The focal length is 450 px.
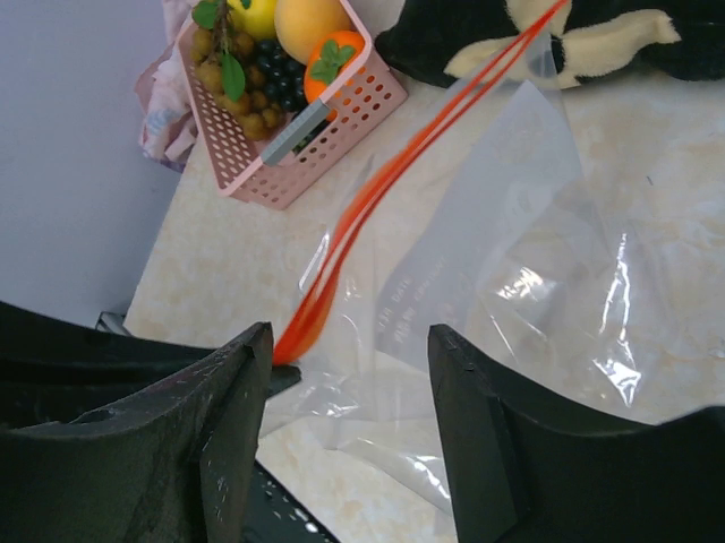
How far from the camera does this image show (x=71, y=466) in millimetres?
45

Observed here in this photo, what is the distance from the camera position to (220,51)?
467 mm

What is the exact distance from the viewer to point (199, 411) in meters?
0.082

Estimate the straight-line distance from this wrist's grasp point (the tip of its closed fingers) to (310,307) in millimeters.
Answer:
33

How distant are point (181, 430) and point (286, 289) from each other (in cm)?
41.2

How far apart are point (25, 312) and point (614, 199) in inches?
13.47

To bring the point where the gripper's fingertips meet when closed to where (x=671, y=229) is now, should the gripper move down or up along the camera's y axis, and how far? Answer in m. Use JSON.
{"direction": "up", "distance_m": 0.051}

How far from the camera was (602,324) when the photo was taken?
0.988ft

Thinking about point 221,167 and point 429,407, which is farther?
point 221,167

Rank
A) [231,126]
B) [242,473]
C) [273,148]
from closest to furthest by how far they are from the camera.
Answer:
[242,473] < [273,148] < [231,126]

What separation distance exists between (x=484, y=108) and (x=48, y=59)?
54.2cm

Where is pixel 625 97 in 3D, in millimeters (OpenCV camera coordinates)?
(194, -130, 322)

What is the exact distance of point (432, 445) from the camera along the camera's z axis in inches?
13.84

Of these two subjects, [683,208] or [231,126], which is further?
[231,126]

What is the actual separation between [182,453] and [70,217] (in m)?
0.684

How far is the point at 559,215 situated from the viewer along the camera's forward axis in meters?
0.333

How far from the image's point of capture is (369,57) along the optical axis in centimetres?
37.6

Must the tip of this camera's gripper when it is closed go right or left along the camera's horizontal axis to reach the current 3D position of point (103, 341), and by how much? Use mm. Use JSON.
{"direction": "left", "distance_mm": 91}

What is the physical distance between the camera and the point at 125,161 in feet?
2.142

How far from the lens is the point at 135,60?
61.8 centimetres

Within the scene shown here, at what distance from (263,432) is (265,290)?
152 millimetres

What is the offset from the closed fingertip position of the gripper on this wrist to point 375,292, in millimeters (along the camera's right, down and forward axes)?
(16, -4, 264)

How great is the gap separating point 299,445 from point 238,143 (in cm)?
35.2

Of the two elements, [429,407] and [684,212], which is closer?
[684,212]

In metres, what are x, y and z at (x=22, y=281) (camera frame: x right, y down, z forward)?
(-0.473, 0.008, 0.609)

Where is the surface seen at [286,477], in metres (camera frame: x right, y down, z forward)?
(-0.074, 0.196, 0.427)

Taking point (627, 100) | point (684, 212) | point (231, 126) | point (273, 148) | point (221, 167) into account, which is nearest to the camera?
point (684, 212)
